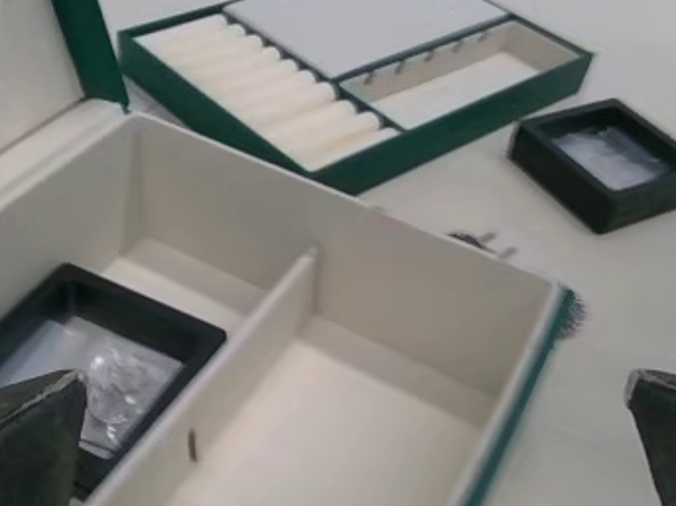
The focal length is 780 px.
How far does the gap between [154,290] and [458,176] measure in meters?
0.168

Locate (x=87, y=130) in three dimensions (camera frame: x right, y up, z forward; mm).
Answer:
(-91, 44, 282)

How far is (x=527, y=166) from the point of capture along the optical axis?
0.398m

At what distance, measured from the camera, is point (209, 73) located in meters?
0.397

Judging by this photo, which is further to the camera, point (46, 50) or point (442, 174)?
point (442, 174)

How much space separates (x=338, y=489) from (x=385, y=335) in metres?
0.063

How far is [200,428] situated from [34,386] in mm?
151

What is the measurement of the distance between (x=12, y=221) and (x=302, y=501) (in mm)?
132

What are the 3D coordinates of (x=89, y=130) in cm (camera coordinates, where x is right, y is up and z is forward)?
(-9.1, 4.4, 28.2)

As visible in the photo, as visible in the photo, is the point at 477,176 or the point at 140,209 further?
the point at 477,176

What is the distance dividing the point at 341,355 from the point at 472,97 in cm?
20.0

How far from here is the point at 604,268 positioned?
0.351 meters

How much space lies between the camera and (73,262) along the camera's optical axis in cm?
28.0

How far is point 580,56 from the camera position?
447 millimetres

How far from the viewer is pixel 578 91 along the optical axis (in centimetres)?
46.4

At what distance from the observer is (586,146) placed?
40.2cm

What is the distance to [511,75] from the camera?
1.502 feet

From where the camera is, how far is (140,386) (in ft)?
0.856

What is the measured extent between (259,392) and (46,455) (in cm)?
19.0

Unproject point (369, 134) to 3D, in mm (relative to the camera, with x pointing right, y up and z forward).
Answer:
(14, 55, 375)
